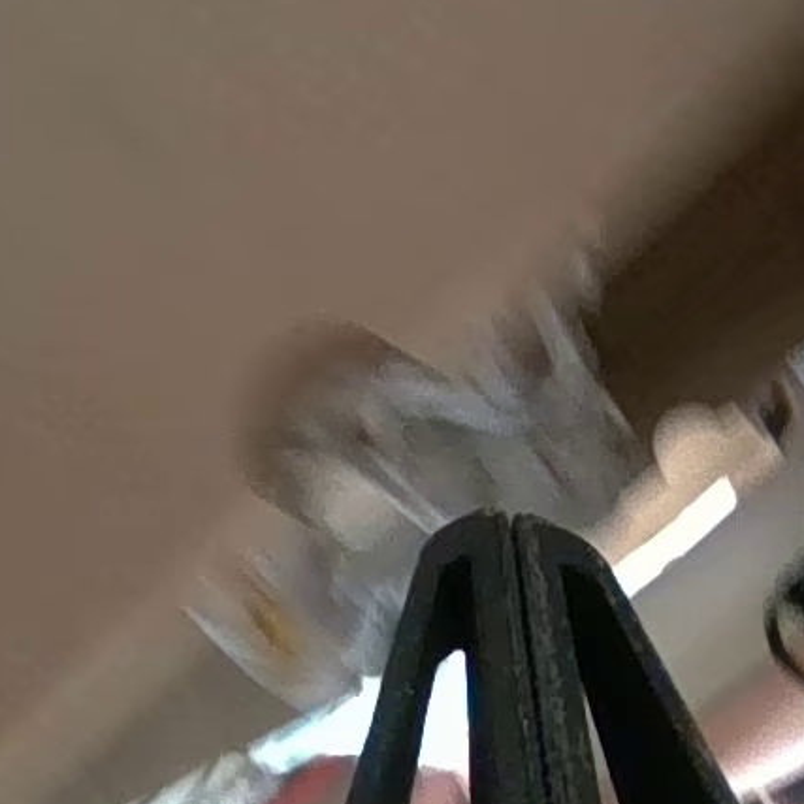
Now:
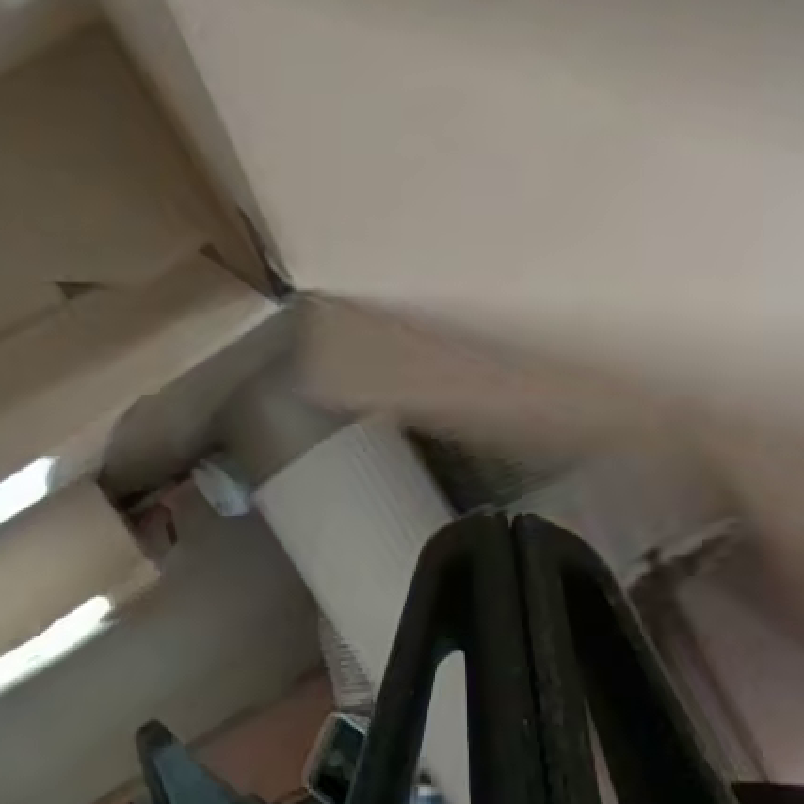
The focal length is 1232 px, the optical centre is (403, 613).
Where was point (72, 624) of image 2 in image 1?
[700, 520]
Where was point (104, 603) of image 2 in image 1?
[732, 494]
